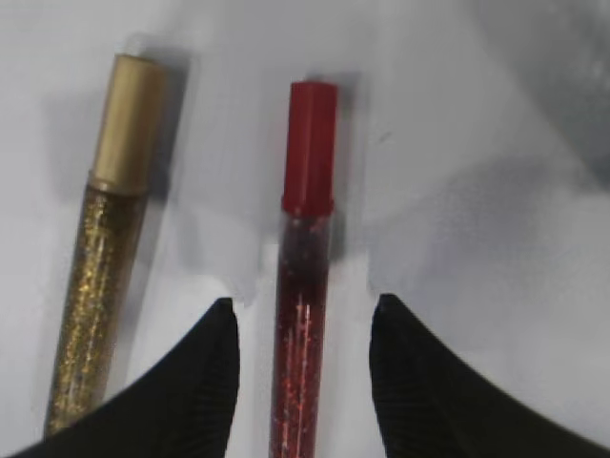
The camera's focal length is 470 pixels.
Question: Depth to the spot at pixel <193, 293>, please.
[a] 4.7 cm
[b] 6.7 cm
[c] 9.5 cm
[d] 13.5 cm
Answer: d

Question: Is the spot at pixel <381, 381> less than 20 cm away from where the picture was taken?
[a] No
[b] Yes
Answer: b

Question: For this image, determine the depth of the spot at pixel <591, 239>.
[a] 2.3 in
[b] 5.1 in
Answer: b

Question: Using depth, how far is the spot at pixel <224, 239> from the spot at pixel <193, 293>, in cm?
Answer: 1.9 cm

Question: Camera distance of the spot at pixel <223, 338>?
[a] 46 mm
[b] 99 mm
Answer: b

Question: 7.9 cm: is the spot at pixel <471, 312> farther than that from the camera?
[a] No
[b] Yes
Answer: b

